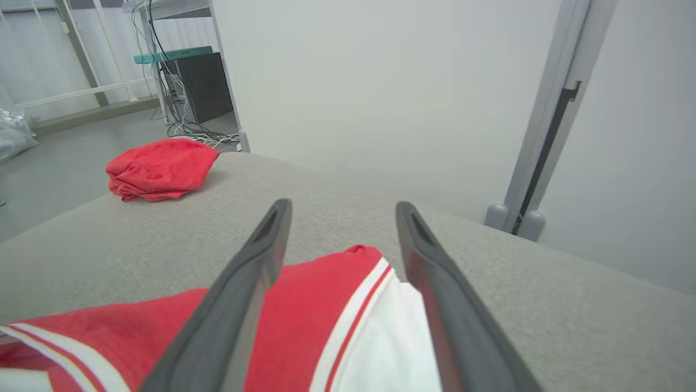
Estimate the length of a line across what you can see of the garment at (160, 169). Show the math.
True size ≈ 17.4 cm
Edge pixels: (109, 176), (212, 163)
Size in the image = √((212 - 109)² + (176 - 163)²) = 104 px
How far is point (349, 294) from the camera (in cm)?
19.8
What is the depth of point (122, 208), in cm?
39.6
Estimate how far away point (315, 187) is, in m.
0.43
